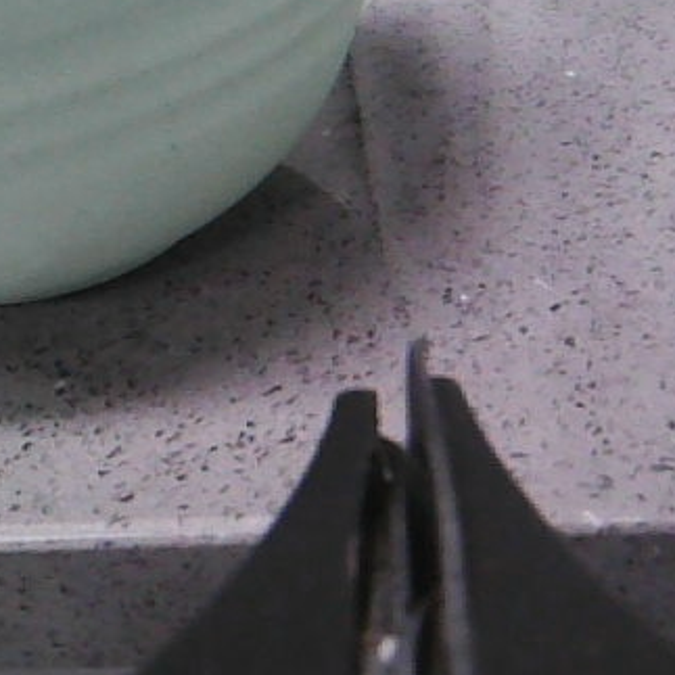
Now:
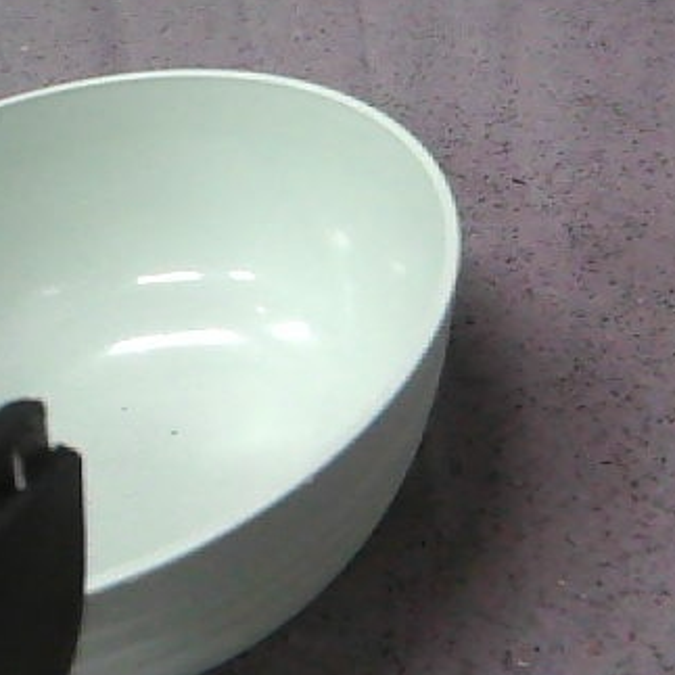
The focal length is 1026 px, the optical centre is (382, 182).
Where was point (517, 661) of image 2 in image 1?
[459, 295]
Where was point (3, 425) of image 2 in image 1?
on the gripper
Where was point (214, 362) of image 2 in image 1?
hidden
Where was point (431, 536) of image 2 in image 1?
[368, 207]
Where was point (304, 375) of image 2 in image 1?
hidden
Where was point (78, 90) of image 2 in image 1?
out of view
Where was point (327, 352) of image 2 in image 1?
hidden
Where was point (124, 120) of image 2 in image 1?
out of view
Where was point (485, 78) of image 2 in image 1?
out of view
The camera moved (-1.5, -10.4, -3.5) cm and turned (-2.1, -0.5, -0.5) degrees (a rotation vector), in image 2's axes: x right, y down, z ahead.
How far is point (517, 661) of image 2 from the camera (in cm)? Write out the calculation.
Match in image 1: (459, 295)
Lens distortion: small
With the camera's turn undone = (459, 295) rotated by (2.1, 0.5, 0.5) degrees = (467, 258)
Disparity in y = 258 - 661 = -403 px
Pixels from centre = 258 - 182 = 76 px
Depth = (focal length * move down - pixels from centre * move ahead) / disparity = (1026 * (-10.4) - 76 * (-3.5)) / (-403) = (-10670.4 - (-266)) / (-403) = -10404.4 / (-403) = 25.8 cm
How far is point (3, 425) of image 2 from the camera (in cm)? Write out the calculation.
Match in image 1: it moves with the camera, so can't triangulate
Estimated depth: about 10.5 cm
